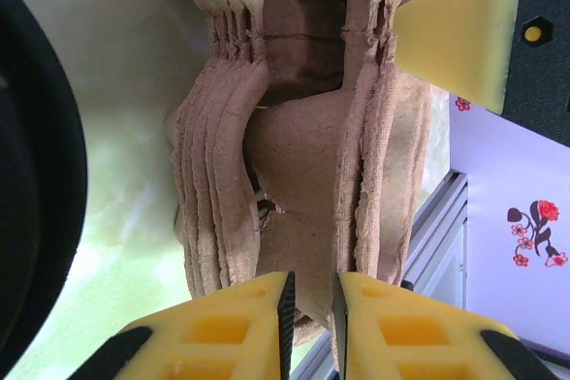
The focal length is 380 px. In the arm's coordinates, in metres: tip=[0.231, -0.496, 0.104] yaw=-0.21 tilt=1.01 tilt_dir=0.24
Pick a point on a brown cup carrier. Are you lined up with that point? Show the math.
Brown cup carrier: pixel (296, 11)
Spot straight below the gripper: (212, 233)
Error right in the image ≈ 0.023 m
Error up in the image ≈ 0.068 m
Image right, in the arm's axes = (cos(yaw), sin(yaw)) = (cos(-0.21), sin(-0.21)) = (0.978, -0.208)
Image up, in the arm's axes = (-sin(yaw), cos(yaw)) = (0.208, 0.978)
Move = error right · image right + error up · image up = 0.023 · (0.978, -0.208) + 0.068 · (0.208, 0.978) = (0.037, 0.062) m
Goal = tip + move = (0.231, -0.496) + (0.037, 0.062) = (0.268, -0.434) m
Distance to move = √(0.037² + 0.062²) = 0.072 m
Lined up (within 0.02 m)? 0.072 ≥ 0.02, so no
